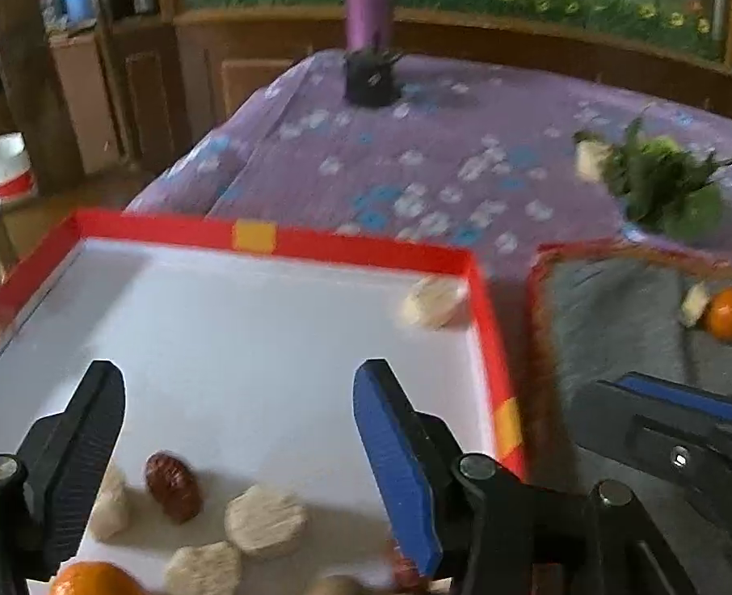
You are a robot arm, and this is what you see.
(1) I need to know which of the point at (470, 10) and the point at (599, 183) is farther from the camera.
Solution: the point at (470, 10)
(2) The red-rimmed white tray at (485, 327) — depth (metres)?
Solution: about 0.257 meters
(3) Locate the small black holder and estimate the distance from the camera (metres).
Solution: (372, 80), 0.537 meters
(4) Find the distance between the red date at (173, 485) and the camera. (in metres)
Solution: about 0.168 meters
